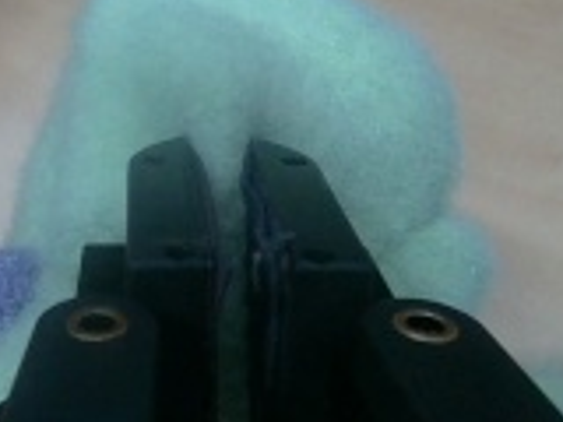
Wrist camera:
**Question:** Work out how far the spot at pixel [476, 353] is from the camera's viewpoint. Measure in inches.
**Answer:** Close to 2.8 in.

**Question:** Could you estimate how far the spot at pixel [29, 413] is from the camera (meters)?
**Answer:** I'd say 0.058 m.

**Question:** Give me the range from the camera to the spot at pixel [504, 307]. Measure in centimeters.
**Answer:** 24.6 cm or so.

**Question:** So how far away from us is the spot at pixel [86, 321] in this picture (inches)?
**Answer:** That's 2.8 in.

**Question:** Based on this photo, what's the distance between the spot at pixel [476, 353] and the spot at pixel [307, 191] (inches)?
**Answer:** ~1.2 in

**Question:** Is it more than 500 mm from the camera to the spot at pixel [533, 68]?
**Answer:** No

